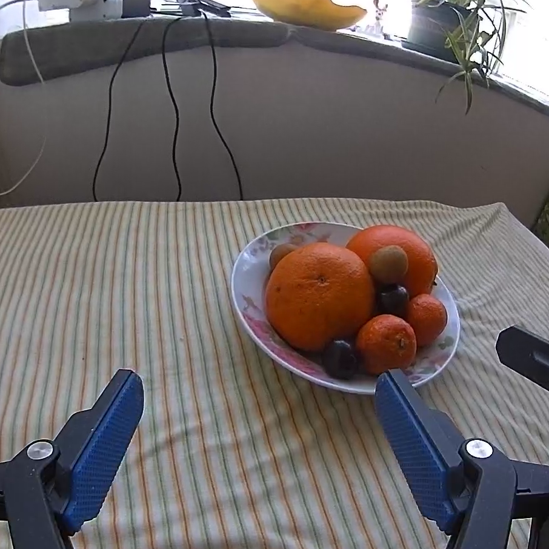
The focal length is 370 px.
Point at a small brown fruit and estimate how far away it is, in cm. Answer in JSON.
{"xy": [389, 262], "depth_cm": 23.6}
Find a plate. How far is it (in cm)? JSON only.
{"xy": [251, 267], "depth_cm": 28.7}
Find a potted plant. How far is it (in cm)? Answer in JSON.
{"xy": [456, 23], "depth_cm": 42.4}
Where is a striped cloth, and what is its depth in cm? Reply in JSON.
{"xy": [261, 519], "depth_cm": 16.7}
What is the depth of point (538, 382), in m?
0.119
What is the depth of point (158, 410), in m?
0.212
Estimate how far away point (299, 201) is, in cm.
42.5
